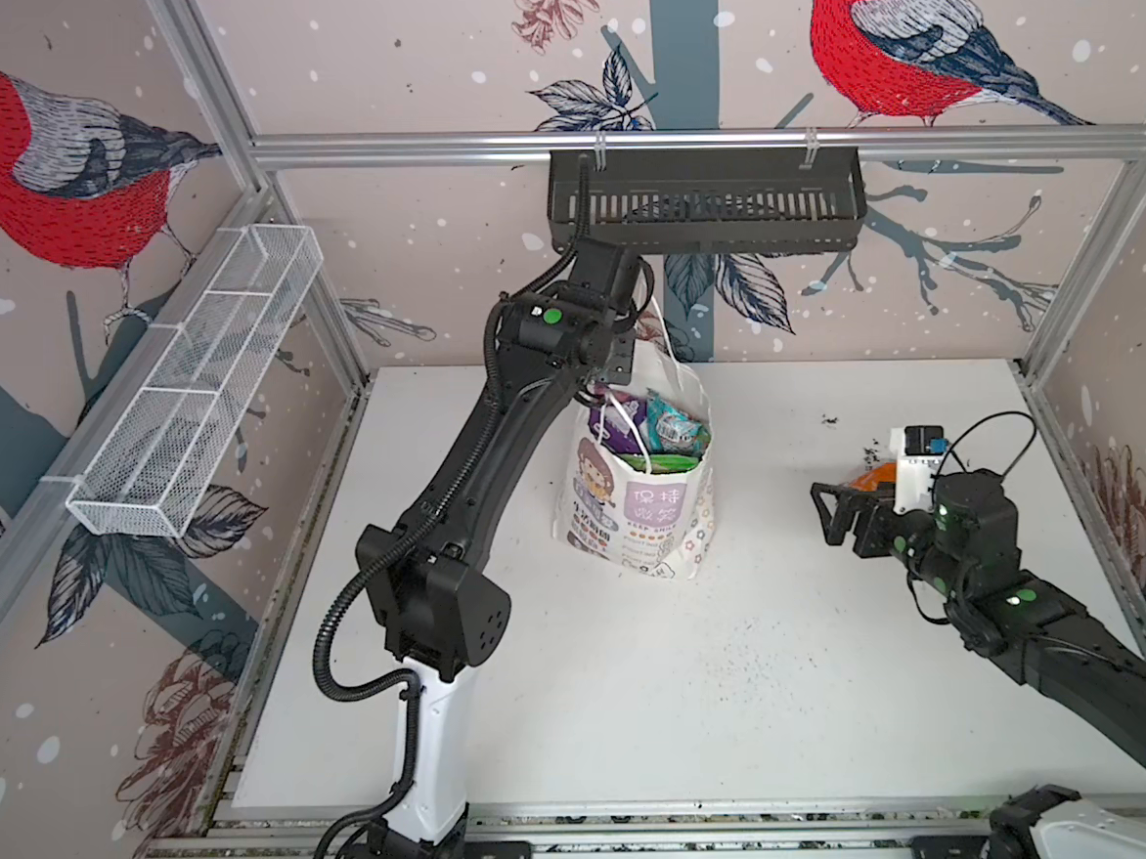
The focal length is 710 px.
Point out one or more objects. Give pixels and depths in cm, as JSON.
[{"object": "white printed paper bag", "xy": [656, 525], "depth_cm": 84.5}]
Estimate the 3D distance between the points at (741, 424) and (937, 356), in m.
0.39
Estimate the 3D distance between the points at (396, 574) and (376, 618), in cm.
4.5
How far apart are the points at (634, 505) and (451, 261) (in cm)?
54.3
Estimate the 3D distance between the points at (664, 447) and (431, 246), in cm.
49.5
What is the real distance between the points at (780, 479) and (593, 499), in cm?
32.5
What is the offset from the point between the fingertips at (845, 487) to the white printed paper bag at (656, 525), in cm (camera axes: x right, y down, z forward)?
-22.1, 4.6, 1.4
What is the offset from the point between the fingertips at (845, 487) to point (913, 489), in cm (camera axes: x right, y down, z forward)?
4.4, -0.6, -10.2
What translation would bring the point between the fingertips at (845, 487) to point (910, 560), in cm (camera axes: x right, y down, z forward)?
3.1, 6.2, -12.8
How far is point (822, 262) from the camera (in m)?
1.12
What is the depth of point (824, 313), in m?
1.20
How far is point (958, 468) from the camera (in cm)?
109.9
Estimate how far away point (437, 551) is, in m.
0.52
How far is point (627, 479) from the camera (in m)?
0.79
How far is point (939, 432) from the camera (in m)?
0.72
